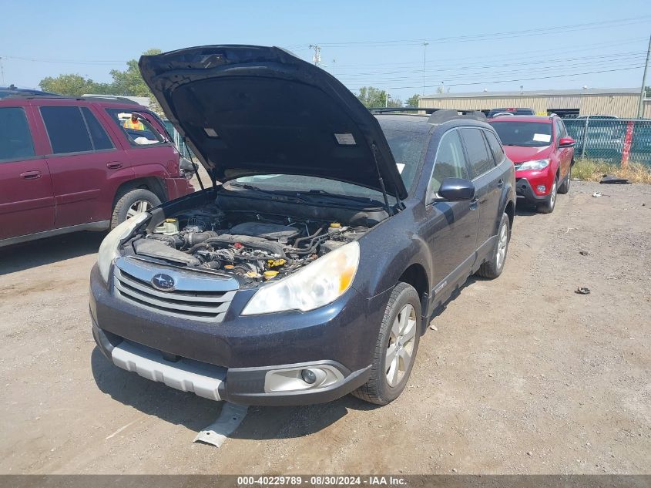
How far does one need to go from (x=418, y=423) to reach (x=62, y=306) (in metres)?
3.55

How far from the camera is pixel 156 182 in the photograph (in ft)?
23.3

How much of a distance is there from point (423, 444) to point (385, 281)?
0.96 meters

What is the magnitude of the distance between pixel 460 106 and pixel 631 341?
184ft

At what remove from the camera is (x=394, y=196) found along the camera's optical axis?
11.7 ft

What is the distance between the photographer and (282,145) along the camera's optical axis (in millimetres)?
3992

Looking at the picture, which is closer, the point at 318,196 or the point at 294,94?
the point at 294,94

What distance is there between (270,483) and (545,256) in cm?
541

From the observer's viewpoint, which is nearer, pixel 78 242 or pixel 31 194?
pixel 31 194

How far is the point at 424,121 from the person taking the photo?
4.25 m

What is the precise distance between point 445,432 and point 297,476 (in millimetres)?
950

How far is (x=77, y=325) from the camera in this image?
4.46 metres

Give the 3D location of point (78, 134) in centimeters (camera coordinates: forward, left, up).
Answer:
(630, 302, 133)

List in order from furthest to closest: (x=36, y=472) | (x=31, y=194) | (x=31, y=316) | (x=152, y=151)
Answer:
1. (x=152, y=151)
2. (x=31, y=194)
3. (x=31, y=316)
4. (x=36, y=472)

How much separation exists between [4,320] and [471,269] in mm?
4243

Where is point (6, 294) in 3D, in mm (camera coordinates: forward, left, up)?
(5207, 3218, -505)

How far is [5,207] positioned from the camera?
17.9 ft

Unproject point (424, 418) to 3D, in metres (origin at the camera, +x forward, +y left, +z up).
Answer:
(3.21, -0.61, -1.08)

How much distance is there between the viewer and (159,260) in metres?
3.10

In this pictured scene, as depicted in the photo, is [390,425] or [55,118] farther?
[55,118]

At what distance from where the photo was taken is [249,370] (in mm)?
2621

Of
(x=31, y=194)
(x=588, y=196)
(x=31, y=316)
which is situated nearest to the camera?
(x=31, y=316)

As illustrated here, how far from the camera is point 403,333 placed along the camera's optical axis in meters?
3.31
